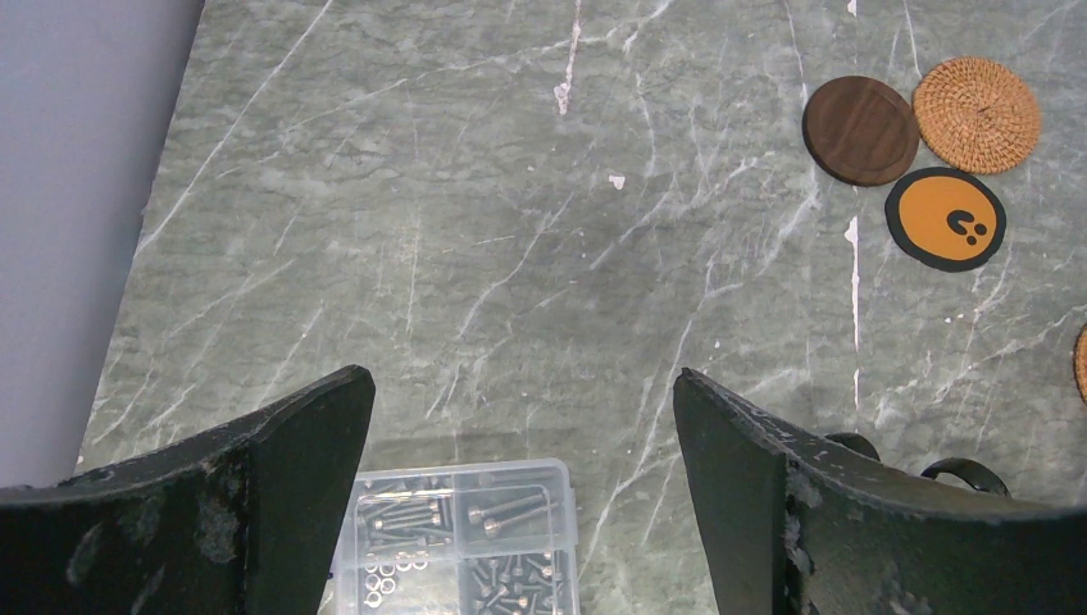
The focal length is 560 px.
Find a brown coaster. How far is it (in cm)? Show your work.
Pixel: (862, 135)
Edges: (803, 130), (918, 130)
Size in the image = 918 - 803 = 115 px
Physical size ~ 9.1 cm
Distance = focal length * physical size / size in the image = 560 * 9.1 / 115 = 44.3 cm
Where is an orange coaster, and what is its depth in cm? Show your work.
Pixel: (945, 212)
Edges: (891, 191), (998, 244)
Size in the image = sqrt((998 - 891)**2 + (244 - 191)**2) = 119 px
Physical size ~ 8.9 cm
Distance = focal length * physical size / size in the image = 560 * 8.9 / 119 = 41.9 cm
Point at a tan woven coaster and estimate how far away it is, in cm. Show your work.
Pixel: (976, 105)
Edges: (926, 75), (1027, 154)
Size in the image = sqrt((1027 - 926)**2 + (154 - 75)**2) = 128 px
Physical size ~ 9.7 cm
Distance = focal length * physical size / size in the image = 560 * 9.7 / 128 = 42.4 cm
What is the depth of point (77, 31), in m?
0.33
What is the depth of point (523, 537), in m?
0.32
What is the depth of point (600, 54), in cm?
42.3
